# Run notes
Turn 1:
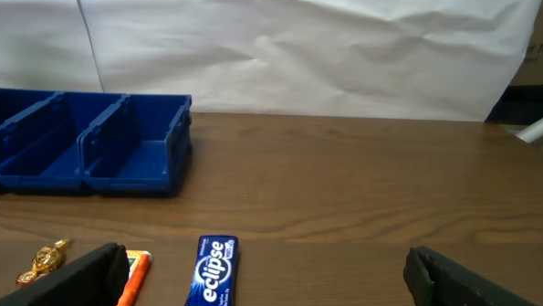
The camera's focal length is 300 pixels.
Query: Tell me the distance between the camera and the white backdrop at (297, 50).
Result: 547mm
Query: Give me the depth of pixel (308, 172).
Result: 445mm
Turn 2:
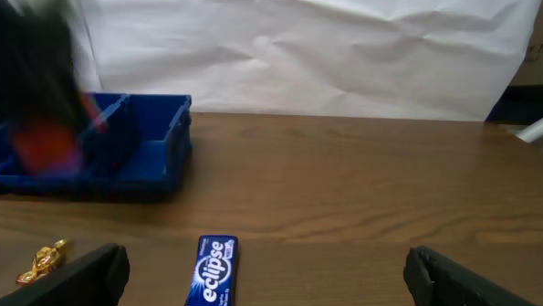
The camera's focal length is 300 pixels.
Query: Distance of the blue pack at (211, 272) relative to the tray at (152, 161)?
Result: 237mm
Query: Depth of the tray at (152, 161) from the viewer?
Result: 437mm
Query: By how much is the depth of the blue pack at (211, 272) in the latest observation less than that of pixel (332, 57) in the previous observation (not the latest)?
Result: 302mm
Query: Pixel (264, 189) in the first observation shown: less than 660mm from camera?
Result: Yes
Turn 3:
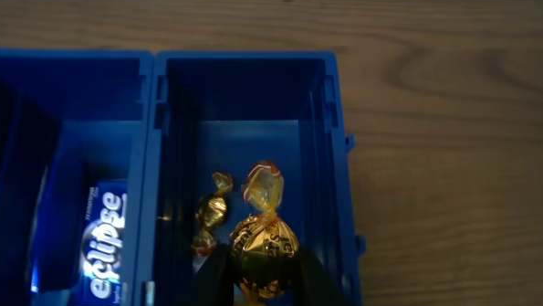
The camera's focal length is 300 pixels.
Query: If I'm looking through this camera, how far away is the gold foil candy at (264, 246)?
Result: 85mm
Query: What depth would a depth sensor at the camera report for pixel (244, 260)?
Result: 84mm
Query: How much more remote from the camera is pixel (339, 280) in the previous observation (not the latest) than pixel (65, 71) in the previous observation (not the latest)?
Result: 78mm
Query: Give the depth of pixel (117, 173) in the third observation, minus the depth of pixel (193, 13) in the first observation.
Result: -290mm
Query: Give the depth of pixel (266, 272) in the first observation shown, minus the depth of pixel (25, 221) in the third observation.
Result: 104mm
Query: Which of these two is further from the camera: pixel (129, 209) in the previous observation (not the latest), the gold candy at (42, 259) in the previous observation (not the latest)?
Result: Pixel (129, 209) in the previous observation (not the latest)
